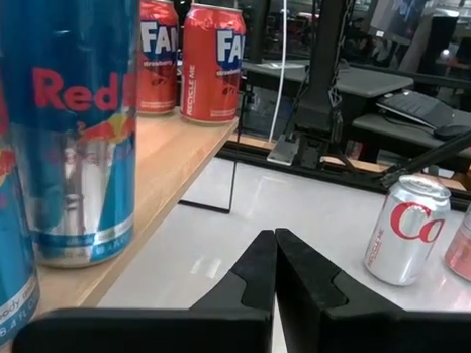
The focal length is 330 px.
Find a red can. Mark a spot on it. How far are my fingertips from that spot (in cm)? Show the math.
Where the fingertips would meet: pixel (270, 242), depth ~ 11.0 cm
Red can: pixel (213, 26), depth ~ 32.2 cm
Forward = object depth - fingertip depth = 32.2 - 11.0 = 21.2 cm
Right of the fingertips ~ -3.6 cm
Down from the fingertips ~ -17.6 cm
Distance = sqrt(forward**2 + right**2 + down**2) = sqrt(21.2**2 + (-3.6)**2 + (-17.6)**2) = 27.8 cm
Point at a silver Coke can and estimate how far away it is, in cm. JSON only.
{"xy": [415, 208], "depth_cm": 34.5}
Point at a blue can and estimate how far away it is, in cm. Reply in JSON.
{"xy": [66, 47], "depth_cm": 11.1}
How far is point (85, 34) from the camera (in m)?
0.112
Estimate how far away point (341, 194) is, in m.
0.600
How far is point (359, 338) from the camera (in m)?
0.045
